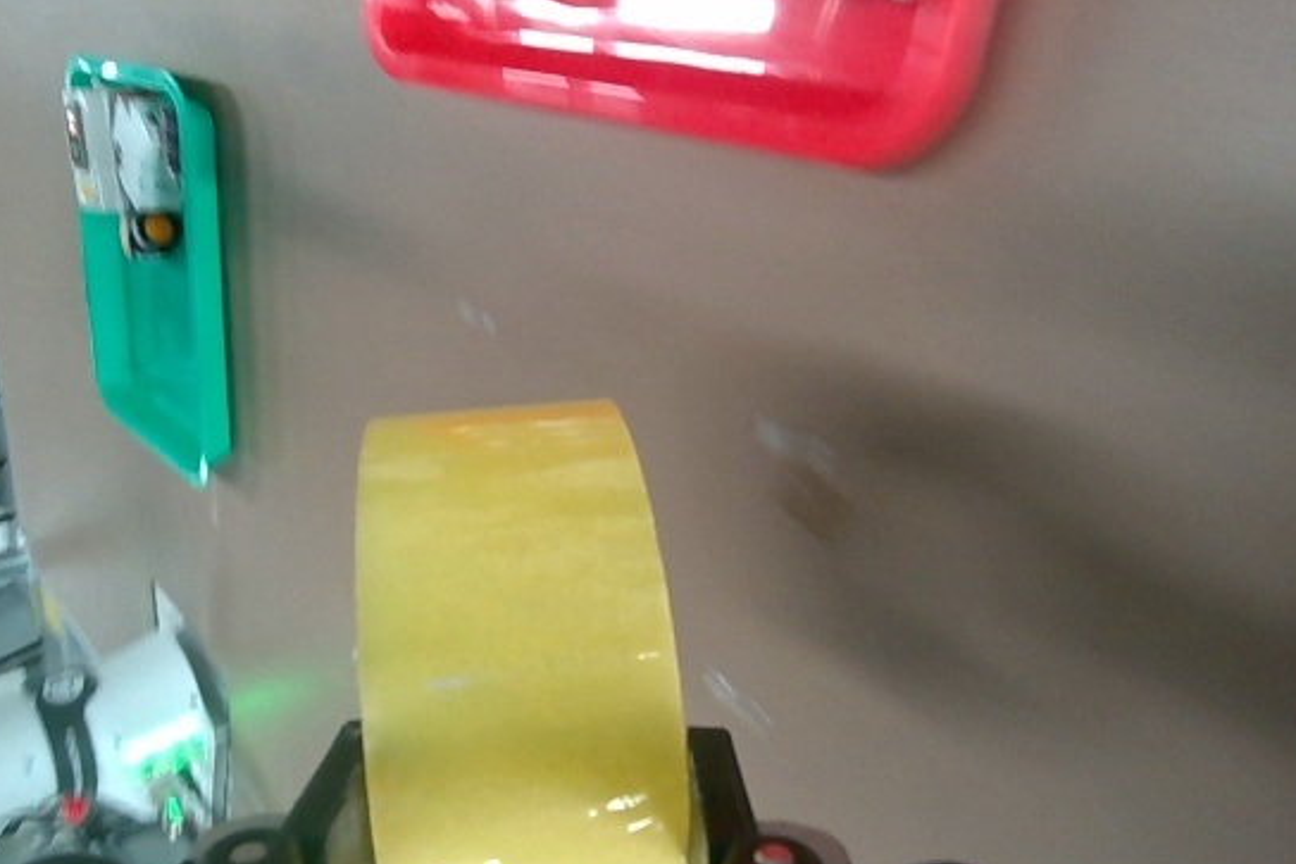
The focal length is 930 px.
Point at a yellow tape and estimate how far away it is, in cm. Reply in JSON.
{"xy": [520, 703], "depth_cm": 13.3}
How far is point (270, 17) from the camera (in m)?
0.60
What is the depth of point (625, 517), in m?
0.15
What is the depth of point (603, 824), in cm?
13.2
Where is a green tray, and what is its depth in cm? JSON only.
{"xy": [156, 305], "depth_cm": 84.1}
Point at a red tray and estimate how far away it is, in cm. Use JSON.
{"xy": [684, 24], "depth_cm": 36.9}
